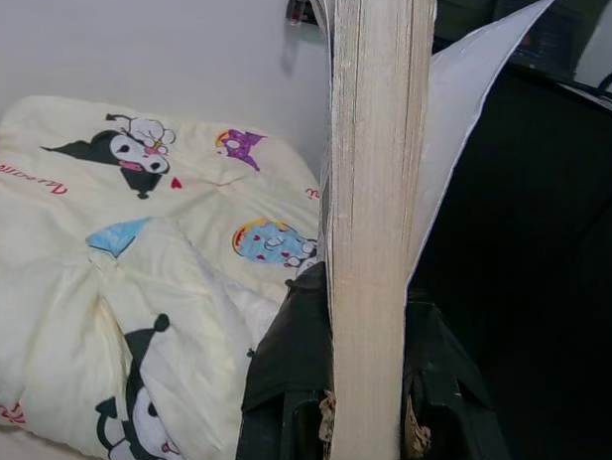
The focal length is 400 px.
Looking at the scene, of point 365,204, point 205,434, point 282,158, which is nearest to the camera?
point 365,204

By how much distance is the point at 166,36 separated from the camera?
817 millimetres

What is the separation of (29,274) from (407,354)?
465 millimetres

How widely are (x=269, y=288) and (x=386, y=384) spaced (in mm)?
539

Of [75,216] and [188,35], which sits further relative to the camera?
[188,35]

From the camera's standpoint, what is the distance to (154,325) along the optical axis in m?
0.398

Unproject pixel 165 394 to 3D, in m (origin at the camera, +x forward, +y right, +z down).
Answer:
(0.368, -0.129, 0.151)

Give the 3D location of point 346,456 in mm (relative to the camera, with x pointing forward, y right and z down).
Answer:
(69, 7, 39)

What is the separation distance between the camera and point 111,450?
0.371 meters

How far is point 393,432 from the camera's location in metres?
0.070

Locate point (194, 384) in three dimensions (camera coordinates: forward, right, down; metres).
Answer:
(0.366, -0.101, 0.141)

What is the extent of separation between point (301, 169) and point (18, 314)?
2.050 ft

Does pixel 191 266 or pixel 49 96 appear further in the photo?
pixel 49 96

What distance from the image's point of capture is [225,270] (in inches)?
23.88

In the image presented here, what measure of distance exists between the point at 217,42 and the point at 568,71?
2.874ft

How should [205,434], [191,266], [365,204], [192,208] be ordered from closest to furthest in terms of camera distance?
[365,204] → [205,434] → [191,266] → [192,208]

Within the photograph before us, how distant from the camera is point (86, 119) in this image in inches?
30.89

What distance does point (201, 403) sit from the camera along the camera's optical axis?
0.358m

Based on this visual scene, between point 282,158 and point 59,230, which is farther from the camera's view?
point 282,158

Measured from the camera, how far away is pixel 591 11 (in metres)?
1.018

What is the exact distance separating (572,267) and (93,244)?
2.819 feet

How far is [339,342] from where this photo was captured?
0.071 metres
